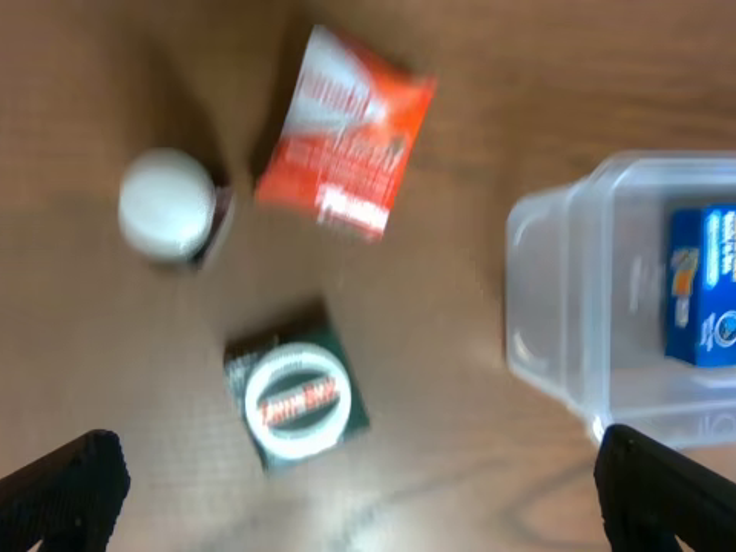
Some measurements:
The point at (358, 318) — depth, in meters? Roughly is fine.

~0.30 m

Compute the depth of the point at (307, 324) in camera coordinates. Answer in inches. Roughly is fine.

~11 in

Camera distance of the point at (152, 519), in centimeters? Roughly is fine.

~27 cm

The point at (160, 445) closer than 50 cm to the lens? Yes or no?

Yes

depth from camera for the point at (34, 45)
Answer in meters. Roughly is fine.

~0.25 m

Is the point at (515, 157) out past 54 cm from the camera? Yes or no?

No

